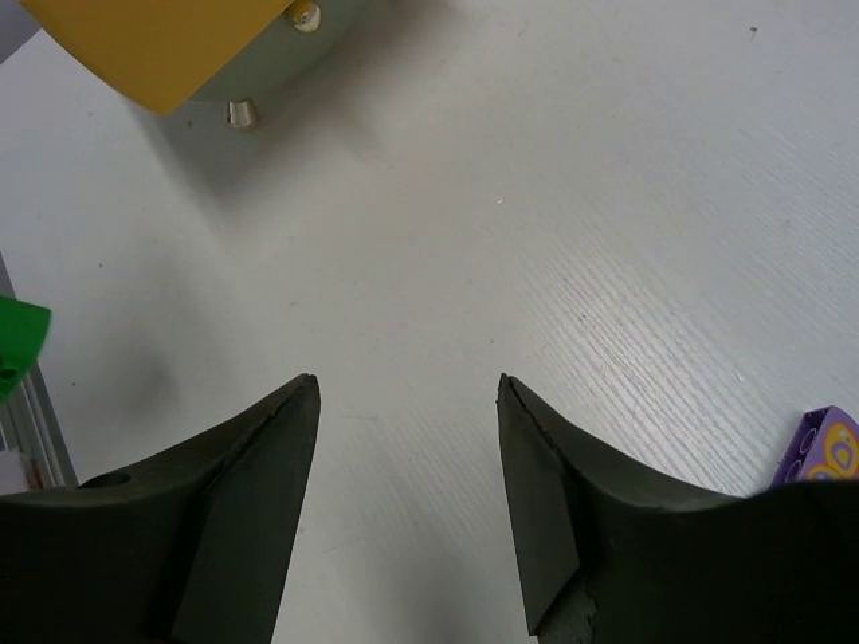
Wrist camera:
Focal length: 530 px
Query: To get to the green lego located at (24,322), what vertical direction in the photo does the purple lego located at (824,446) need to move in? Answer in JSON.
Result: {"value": "up"}
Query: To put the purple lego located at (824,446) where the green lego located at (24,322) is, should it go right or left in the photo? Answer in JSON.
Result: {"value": "left"}
